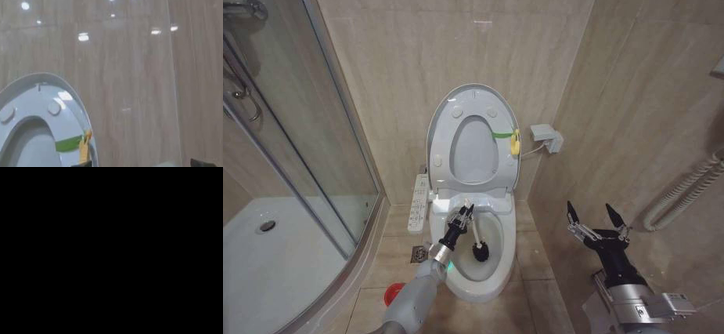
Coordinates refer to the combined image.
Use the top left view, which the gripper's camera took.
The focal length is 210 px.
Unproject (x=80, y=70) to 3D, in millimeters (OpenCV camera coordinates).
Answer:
(-126, -39, 894)

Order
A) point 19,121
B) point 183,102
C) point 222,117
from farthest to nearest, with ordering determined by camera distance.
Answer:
point 183,102
point 19,121
point 222,117

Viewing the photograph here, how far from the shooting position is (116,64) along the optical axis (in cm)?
88.6

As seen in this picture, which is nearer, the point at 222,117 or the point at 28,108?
the point at 222,117

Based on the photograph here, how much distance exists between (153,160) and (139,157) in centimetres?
5.8

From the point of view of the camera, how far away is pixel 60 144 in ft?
1.765

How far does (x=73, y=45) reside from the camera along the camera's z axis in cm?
90.8

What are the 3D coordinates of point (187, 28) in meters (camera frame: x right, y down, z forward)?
(0.253, -0.135, 0.665)

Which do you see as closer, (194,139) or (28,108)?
(28,108)

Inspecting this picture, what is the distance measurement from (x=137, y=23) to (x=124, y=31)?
58 mm

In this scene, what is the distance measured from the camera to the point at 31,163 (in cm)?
59.2

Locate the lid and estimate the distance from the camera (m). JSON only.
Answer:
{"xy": [6, 157], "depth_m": 0.578}

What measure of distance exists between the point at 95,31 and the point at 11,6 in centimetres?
37.0

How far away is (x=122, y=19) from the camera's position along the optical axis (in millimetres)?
907

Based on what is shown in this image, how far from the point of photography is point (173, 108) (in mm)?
844

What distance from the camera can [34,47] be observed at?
0.919 meters

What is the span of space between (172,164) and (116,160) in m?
0.229

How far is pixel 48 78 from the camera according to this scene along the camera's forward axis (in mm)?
635
